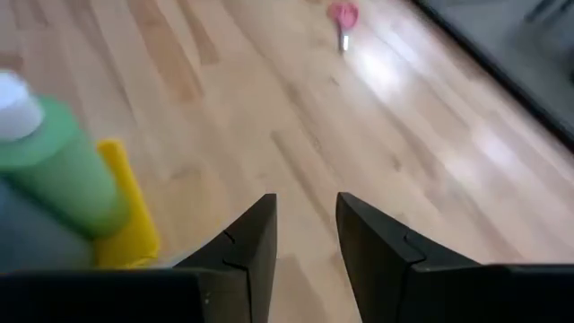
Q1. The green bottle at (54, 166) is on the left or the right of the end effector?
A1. left

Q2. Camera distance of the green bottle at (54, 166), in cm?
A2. 15.6

